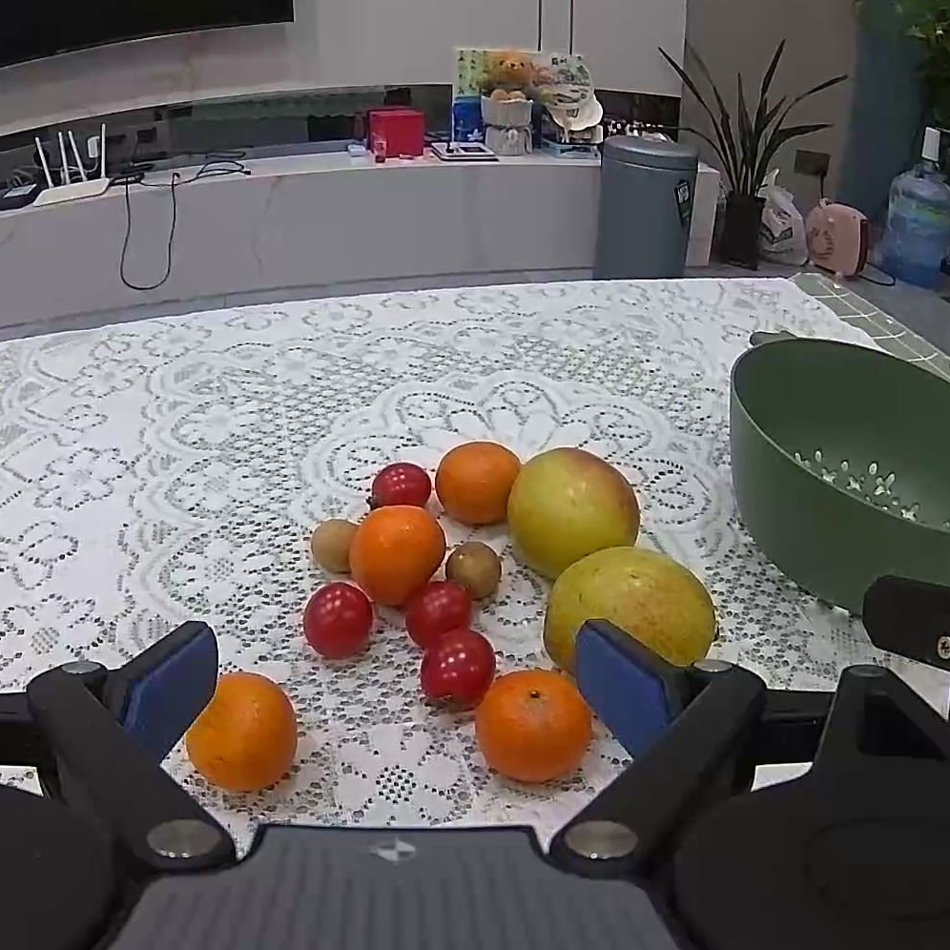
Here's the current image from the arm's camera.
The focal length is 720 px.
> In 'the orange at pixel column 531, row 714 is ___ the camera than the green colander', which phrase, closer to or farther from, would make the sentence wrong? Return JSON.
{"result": "farther from"}
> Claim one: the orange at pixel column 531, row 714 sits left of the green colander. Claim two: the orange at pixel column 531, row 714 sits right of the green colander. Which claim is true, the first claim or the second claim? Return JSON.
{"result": "the first claim"}
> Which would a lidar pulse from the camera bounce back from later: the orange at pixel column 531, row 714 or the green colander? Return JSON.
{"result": "the green colander"}
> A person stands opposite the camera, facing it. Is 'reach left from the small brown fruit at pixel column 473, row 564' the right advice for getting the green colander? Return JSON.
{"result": "yes"}
